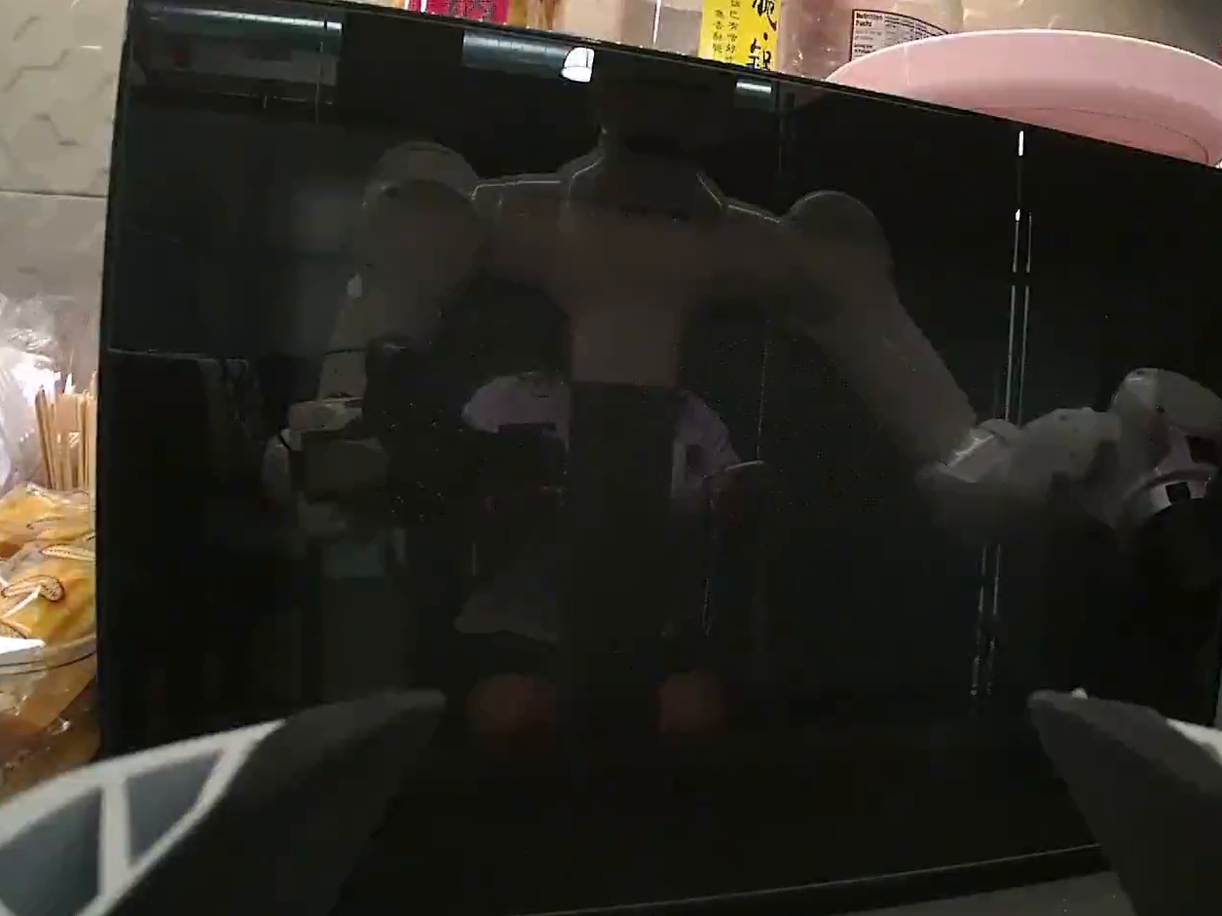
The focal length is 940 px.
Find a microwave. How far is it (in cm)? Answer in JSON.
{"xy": [729, 429], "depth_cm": 31.6}
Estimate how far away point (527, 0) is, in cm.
47.8
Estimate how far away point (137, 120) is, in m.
0.251
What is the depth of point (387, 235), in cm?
27.4
